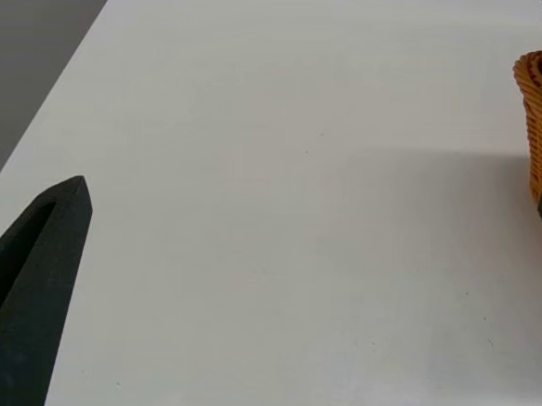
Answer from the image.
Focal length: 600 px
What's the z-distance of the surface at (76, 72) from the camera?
Estimated at 514 millimetres.
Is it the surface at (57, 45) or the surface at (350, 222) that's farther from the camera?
That would be the surface at (57, 45).
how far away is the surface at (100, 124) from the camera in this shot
Maybe 463 millimetres.
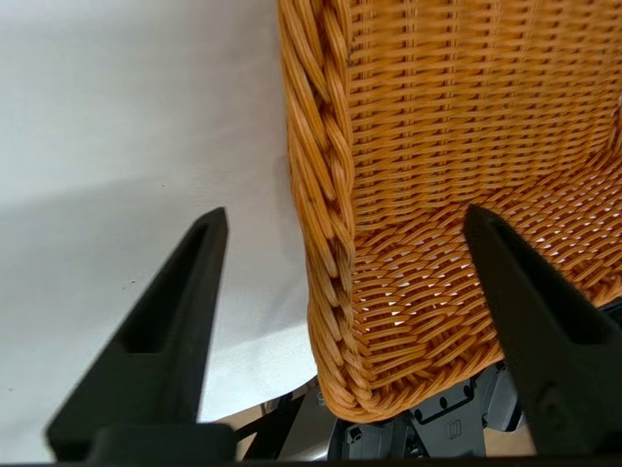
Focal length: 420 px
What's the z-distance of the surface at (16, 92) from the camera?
Estimated at 141 millimetres.
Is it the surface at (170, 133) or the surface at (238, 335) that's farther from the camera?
That would be the surface at (238, 335).
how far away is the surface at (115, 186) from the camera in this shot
Maybe 168 millimetres.
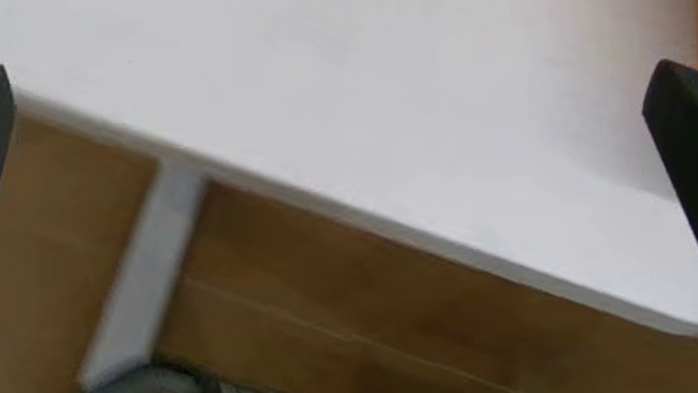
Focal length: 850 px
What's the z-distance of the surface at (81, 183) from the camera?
Estimated at 1067 millimetres.
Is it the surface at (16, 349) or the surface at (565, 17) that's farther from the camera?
That would be the surface at (16, 349).
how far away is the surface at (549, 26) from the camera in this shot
Maybe 438 millimetres.
